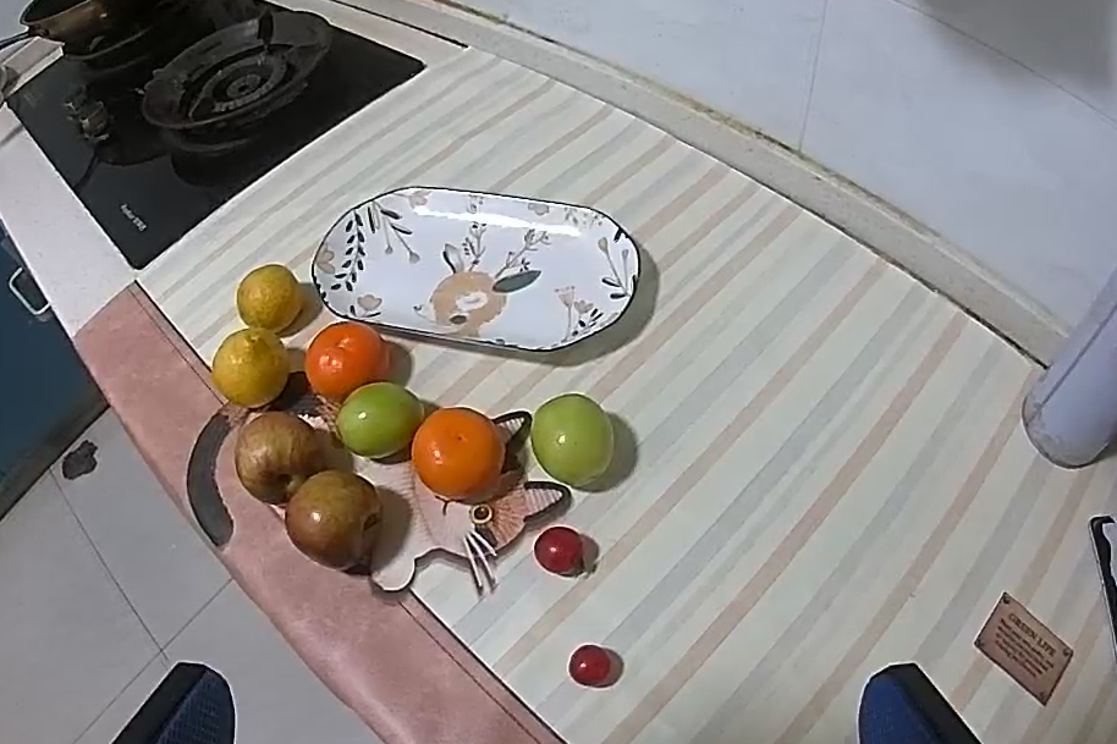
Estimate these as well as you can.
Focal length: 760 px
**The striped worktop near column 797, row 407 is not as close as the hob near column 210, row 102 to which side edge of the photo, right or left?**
Left.

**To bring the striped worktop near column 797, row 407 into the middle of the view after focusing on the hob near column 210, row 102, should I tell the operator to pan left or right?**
Right.

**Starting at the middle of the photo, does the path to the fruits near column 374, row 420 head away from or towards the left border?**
Towards.

